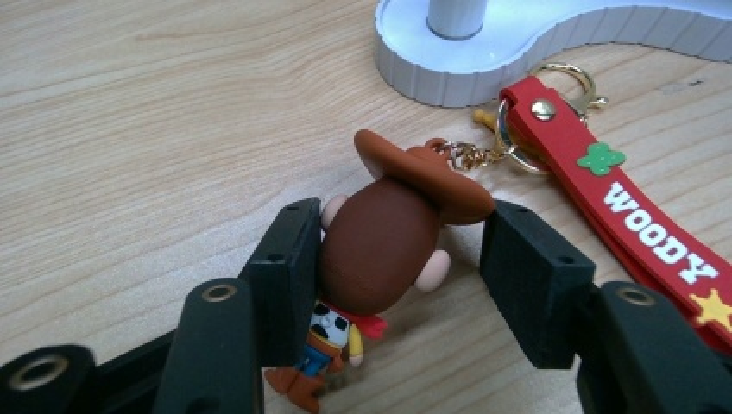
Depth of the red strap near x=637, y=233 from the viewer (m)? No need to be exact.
0.10 m.
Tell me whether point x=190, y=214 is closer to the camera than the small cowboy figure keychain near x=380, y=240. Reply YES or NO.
NO.
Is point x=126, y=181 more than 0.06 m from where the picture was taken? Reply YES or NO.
YES.
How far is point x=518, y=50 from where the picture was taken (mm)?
127 mm.
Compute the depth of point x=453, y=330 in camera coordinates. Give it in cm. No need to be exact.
10 cm.
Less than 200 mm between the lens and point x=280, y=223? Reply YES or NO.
YES.
